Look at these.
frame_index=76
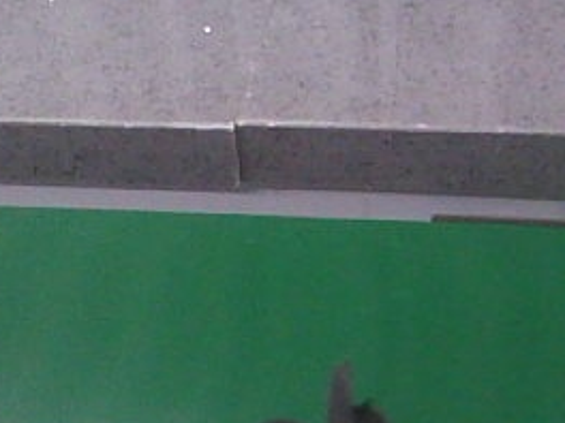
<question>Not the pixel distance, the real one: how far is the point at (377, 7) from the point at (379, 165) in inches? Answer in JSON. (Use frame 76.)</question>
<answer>{"answer_in": 5.9}</answer>
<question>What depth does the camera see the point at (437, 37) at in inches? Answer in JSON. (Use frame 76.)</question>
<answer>{"answer_in": 24.2}</answer>
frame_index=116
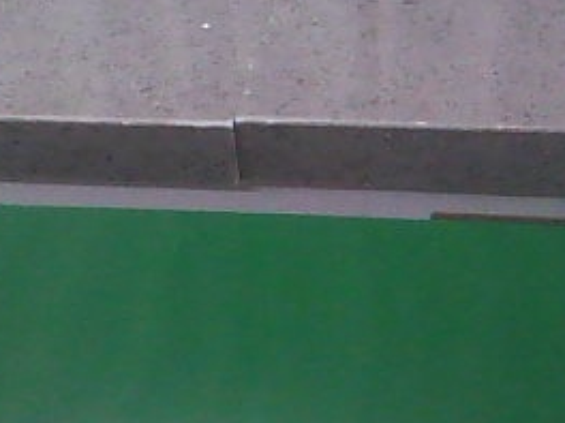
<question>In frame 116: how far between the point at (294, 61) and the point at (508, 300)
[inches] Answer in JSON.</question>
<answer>{"answer_in": 8.1}</answer>
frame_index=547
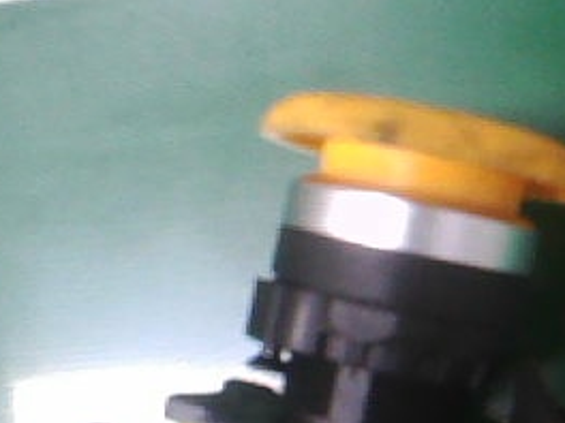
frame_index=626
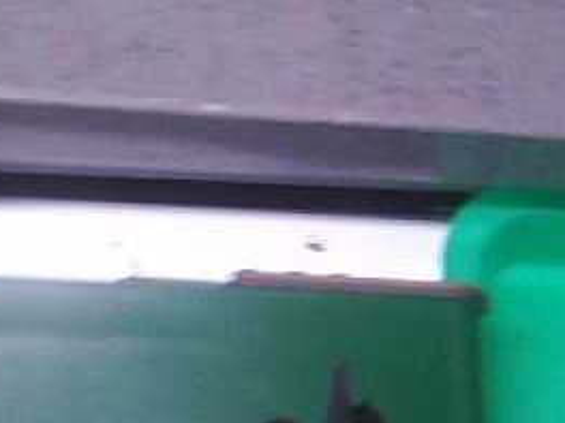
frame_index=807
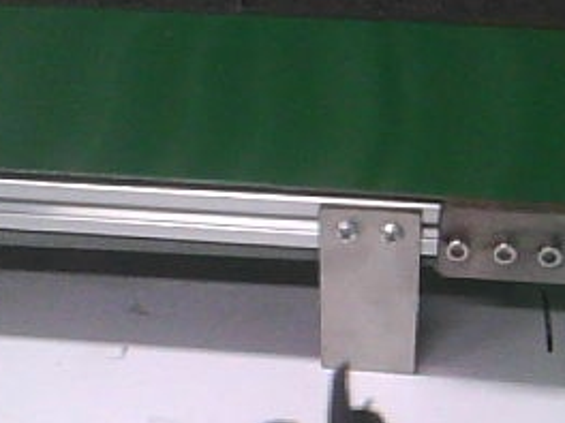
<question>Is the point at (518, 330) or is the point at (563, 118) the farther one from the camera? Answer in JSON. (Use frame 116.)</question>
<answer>{"answer": "point at (563, 118)"}</answer>
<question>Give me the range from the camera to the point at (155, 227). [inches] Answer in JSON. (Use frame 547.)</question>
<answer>{"answer_in": 6.0}</answer>
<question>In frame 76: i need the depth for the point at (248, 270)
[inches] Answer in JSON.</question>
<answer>{"answer_in": 19.0}</answer>
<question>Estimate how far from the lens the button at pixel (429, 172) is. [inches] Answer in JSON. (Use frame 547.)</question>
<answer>{"answer_in": 3.9}</answer>
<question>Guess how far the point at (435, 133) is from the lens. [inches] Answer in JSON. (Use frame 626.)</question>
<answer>{"answer_in": 12.8}</answer>
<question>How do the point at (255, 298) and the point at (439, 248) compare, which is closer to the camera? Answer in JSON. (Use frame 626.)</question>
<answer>{"answer": "point at (255, 298)"}</answer>
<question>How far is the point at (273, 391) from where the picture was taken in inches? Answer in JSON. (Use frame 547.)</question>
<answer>{"answer_in": 4.3}</answer>
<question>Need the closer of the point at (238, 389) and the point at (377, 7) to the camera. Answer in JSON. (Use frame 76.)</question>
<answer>{"answer": "point at (238, 389)"}</answer>
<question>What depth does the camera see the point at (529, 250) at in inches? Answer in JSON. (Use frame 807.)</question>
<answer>{"answer_in": 13.1}</answer>
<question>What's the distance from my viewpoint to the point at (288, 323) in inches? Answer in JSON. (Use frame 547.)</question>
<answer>{"answer_in": 3.9}</answer>
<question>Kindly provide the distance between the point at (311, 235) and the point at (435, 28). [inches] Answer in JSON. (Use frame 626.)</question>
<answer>{"answer_in": 3.3}</answer>
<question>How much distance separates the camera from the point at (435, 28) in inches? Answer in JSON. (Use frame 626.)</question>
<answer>{"answer_in": 13.3}</answer>
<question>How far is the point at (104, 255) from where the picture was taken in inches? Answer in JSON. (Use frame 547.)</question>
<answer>{"answer_in": 6.1}</answer>
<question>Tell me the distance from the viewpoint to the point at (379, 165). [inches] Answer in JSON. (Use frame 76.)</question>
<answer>{"answer_in": 21.6}</answer>
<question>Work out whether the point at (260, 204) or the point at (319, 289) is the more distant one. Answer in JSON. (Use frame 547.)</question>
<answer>{"answer": "point at (260, 204)"}</answer>
